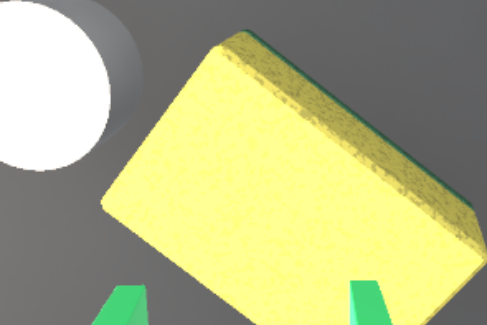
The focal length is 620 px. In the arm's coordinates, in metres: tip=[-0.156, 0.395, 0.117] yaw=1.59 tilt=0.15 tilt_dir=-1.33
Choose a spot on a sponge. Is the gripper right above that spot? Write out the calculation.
Sponge: at (294, 205)
Going straight down, the gripper lands at: (304, 170)
Gap right in the image ≈ -0.003 m
Gap up in the image ≈ -0.011 m
Image right, in the arm's axes = (cos(yaw), sin(yaw)) = (cos(1.59), sin(1.59)) = (-0.019, 1.000)
Image up, in the arm's axes = (-sin(yaw), cos(yaw)) = (-1.000, -0.019)
Move = gap right * image right + gap up * image up = -0.003 * (-0.019, 1.000) + (-0.011) * (-1.000, -0.019) = (0.011, -0.003) m
Target = tip + move = (-0.156, 0.395) + (0.011, -0.003) = (-0.145, 0.392) m
Distance to move = sqrt(0.011^2 + (-0.003)^2) = 0.011 m
Lined up (within 0.02 m)? 0.011 < 0.02, so yes
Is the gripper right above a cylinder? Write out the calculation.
Cylinder: at (43, 80)
Going straight down, the gripper lands at: (304, 170)
Gap right in the image ≈ -0.088 m
Gap up in the image ≈ 0.025 m
Image right, in the arm's axes = (cos(yaw), sin(yaw)) = (cos(1.59), sin(1.59)) = (-0.019, 1.000)
Image up, in the arm's axes = (-sin(yaw), cos(yaw)) = (-1.000, -0.019)
Move = gap right * image right + gap up * image up = -0.088 * (-0.019, 1.000) + 0.025 * (-1.000, -0.019) = (-0.023, -0.088) m
Target = tip + move = (-0.156, 0.395) + (-0.023, -0.088) = (-0.179, 0.307) m
Distance to move = sqrt((-0.023)^2 + (-0.088)^2) = 0.091 m
Lined up (within 0.02 m)? 0.091 >= 0.02, so no
